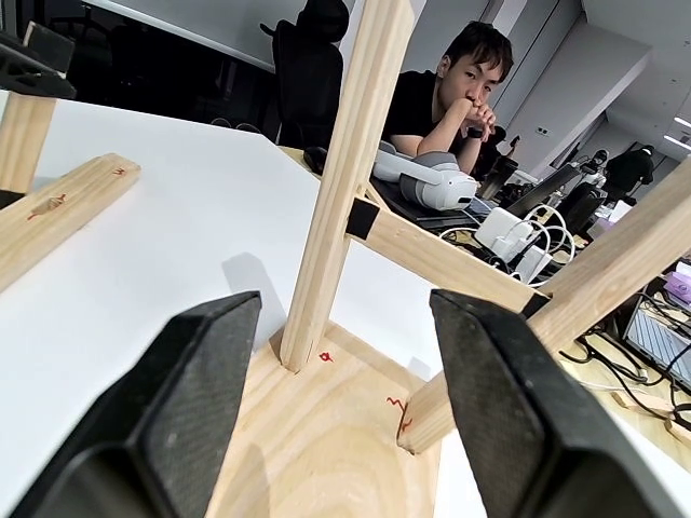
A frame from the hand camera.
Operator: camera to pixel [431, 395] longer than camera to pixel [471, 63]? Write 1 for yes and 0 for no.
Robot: 0
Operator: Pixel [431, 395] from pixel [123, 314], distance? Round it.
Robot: 22 cm.
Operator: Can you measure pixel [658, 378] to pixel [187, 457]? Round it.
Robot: 73 cm.
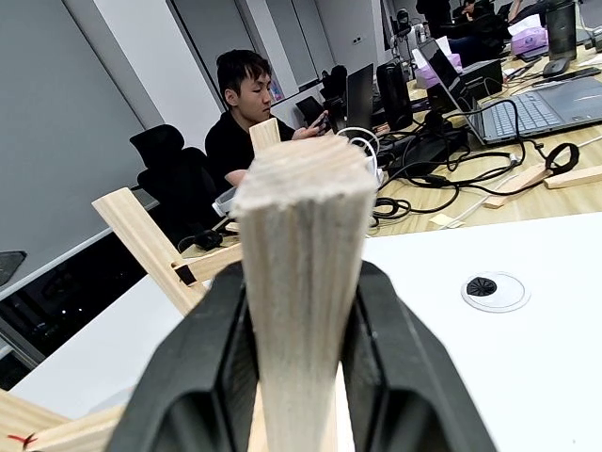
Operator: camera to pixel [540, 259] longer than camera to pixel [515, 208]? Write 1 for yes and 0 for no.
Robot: 0
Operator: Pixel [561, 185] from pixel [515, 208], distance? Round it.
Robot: 7 cm.
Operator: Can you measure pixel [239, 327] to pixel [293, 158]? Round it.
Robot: 4 cm.
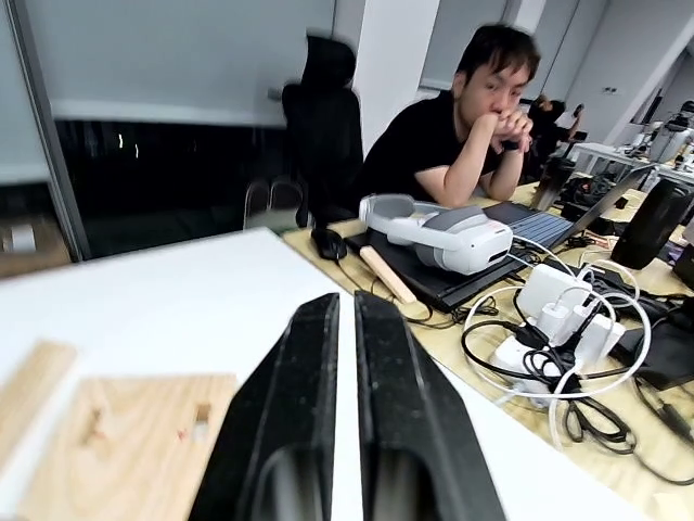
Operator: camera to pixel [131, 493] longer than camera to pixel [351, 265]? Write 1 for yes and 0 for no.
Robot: 0
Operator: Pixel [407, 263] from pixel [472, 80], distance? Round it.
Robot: 58 cm.
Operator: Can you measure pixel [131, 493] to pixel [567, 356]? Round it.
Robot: 46 cm.
